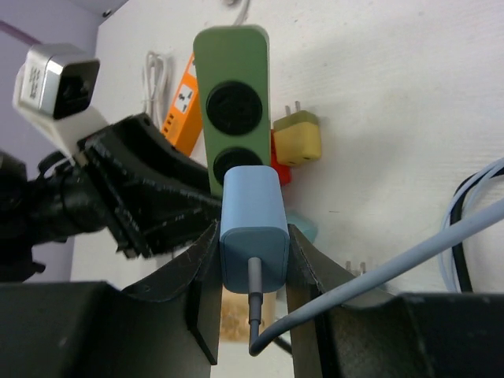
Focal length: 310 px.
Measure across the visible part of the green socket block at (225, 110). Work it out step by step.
True size ~ 4.4 cm
Opposite edges: (201, 112), (268, 108)
Apparent size = sqrt((268 - 201)**2 + (112 - 108)**2) = 67 px
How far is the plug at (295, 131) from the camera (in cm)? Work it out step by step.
True size ~ 5.0 cm
Opposite edges: (293, 113), (301, 164)
Apparent size = sqrt((301 - 293)**2 + (164 - 113)**2) = 52 px
Depth = focal length * true size / apparent size = 310 * 5.0 / 52 = 29.8 cm
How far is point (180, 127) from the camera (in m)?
0.42
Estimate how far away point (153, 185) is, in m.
0.22
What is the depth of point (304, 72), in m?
0.33
